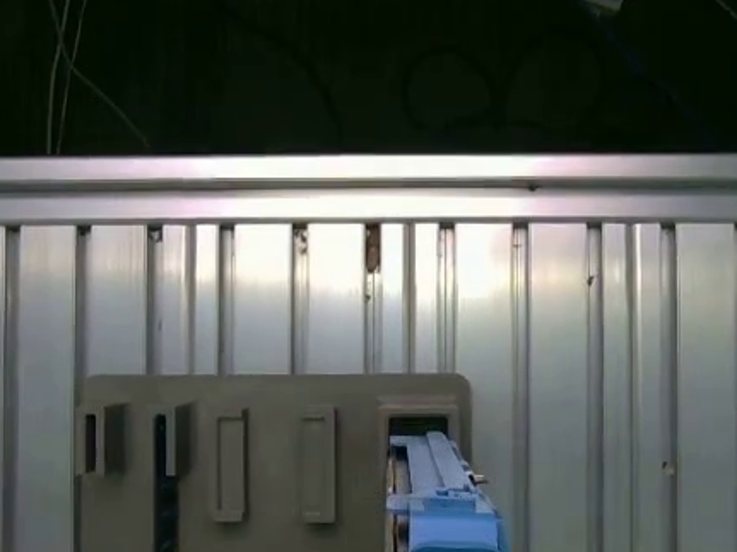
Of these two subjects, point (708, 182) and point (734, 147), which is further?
point (734, 147)

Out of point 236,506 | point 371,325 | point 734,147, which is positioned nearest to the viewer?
point 236,506

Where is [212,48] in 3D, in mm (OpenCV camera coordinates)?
(-279, -408, 1270)

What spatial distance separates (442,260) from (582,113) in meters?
0.95

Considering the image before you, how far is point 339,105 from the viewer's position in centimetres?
124.0

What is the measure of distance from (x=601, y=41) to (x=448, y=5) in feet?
0.91

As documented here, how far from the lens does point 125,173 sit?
0.38 metres

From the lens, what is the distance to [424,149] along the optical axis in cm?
122.1

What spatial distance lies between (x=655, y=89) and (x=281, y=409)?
1.09 m

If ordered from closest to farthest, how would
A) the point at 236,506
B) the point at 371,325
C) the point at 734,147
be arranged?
the point at 236,506 → the point at 371,325 → the point at 734,147

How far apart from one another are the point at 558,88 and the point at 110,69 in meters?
0.81

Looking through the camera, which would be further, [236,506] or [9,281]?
[9,281]

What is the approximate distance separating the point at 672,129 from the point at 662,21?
0.640ft

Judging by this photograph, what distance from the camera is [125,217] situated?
381 millimetres

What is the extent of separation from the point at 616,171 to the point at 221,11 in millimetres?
1080

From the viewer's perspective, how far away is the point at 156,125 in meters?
1.26

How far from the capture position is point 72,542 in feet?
1.18

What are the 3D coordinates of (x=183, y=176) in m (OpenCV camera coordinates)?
(-0.100, -0.053, 0.380)

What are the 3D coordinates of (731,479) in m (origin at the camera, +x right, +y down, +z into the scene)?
(0.194, 0.109, 0.345)

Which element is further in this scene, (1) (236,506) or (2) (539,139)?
(2) (539,139)

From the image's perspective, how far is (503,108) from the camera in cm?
121.9

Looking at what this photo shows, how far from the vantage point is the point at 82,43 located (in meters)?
1.29

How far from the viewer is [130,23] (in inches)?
50.78
